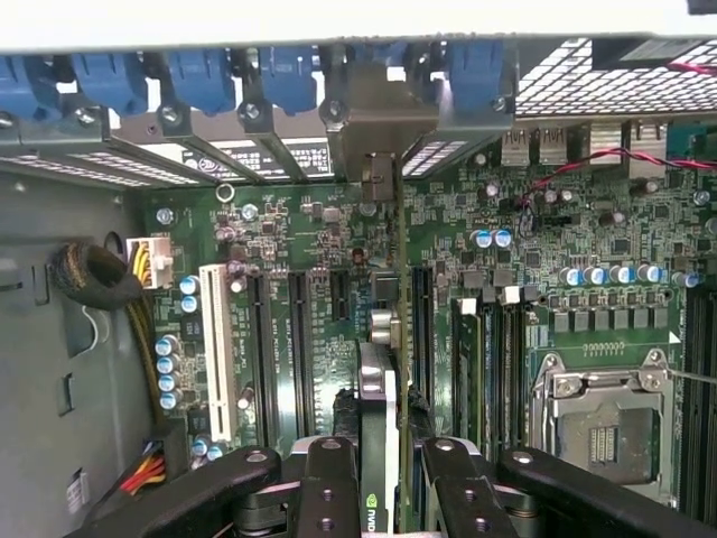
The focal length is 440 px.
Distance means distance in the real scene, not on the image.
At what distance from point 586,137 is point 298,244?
5.54 inches

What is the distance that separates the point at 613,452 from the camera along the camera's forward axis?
23.3 cm

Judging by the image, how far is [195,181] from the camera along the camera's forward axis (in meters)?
0.195

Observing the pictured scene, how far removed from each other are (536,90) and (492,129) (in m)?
0.052

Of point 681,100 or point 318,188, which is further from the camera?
point 318,188

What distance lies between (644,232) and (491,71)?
0.577 feet

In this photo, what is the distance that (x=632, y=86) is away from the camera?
0.146 metres

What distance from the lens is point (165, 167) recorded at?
0.506ft

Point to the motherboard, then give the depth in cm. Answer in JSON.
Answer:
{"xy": [281, 224], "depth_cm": 21.9}

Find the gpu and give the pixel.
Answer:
(380, 392)

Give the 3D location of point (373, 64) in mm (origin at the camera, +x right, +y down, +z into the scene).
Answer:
(4, -51, 107)

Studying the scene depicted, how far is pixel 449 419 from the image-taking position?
9.01 inches

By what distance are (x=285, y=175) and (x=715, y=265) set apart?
0.217 meters

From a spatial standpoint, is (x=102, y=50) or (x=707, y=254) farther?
(x=707, y=254)

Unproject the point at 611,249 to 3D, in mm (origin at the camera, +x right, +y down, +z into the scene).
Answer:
(130, -13, 224)

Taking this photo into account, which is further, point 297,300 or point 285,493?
point 297,300

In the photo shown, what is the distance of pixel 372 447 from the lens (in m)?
0.133

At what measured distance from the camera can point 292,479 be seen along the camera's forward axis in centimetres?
9.9

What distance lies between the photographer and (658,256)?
0.225 m
